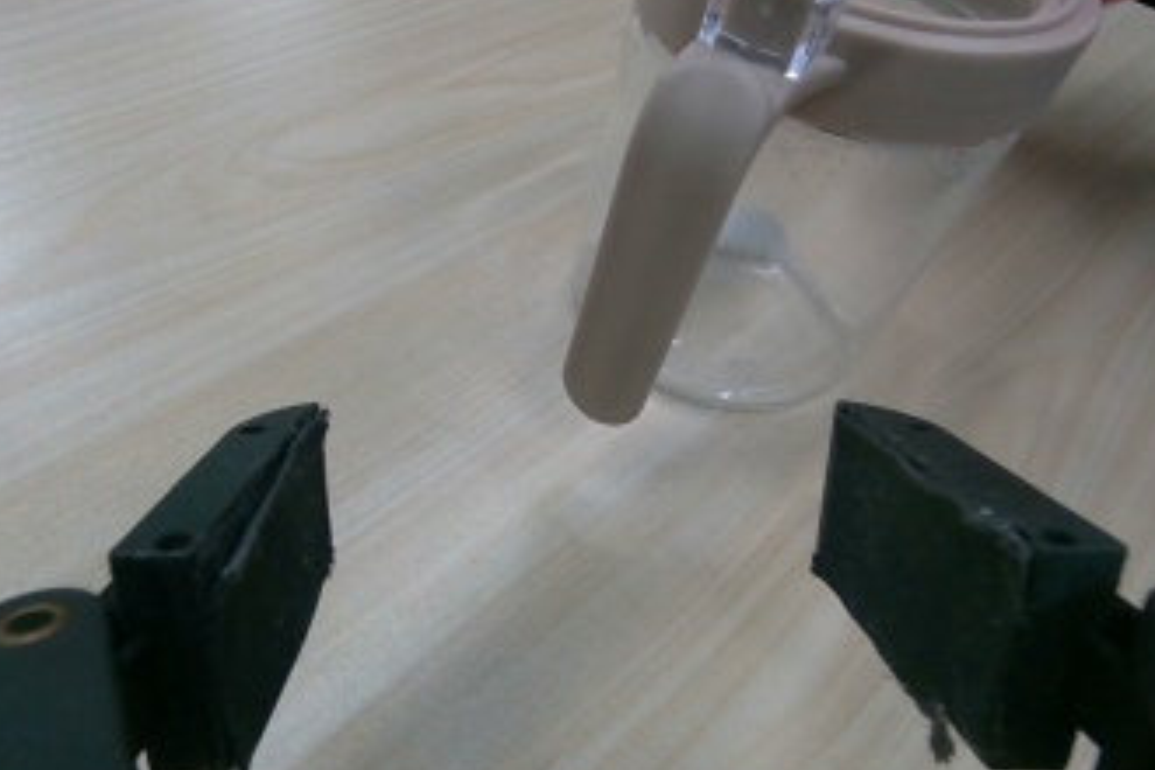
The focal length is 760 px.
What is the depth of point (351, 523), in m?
0.15
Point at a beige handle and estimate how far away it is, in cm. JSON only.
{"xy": [715, 106], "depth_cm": 10.8}
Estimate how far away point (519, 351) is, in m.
0.19
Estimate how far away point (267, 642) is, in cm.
7.5
